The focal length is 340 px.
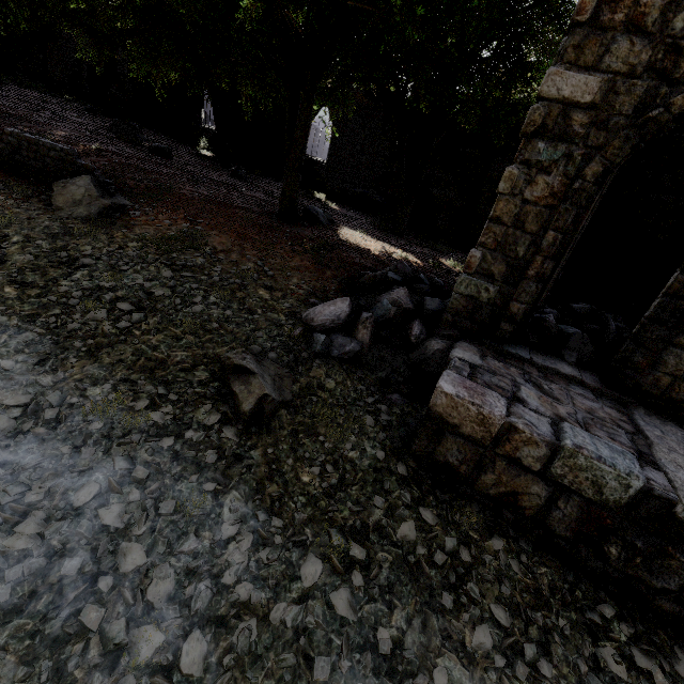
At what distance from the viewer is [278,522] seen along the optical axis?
3.70 metres

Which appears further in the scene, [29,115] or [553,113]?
[29,115]

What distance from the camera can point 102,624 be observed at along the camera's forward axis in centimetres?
279

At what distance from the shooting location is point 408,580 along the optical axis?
3.60 m

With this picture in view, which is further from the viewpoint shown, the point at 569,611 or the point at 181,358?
the point at 181,358

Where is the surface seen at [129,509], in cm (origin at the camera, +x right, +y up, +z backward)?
(-216, -170, -348)

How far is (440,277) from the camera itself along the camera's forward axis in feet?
33.0

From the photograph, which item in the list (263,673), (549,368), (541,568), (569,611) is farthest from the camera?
(549,368)

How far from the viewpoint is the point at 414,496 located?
435 cm

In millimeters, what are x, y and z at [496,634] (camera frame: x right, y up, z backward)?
(1543, -2921, -3418)

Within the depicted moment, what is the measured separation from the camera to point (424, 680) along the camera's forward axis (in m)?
3.00

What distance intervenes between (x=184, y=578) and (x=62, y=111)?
21410 mm

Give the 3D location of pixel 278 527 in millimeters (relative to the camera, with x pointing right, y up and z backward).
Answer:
(-680, -1983, -3658)

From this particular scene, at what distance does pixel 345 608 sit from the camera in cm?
325

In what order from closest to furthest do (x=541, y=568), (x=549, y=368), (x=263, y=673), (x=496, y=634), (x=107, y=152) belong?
(x=263, y=673) < (x=496, y=634) < (x=541, y=568) < (x=549, y=368) < (x=107, y=152)

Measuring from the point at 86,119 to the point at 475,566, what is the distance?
74.8 feet

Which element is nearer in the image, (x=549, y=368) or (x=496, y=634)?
(x=496, y=634)

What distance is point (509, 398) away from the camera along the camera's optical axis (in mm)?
4496

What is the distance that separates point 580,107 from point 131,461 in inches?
284

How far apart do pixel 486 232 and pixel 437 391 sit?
117 inches

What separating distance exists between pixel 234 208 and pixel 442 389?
819 cm

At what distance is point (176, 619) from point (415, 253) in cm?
1172

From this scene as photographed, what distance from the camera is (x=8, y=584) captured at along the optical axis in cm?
282
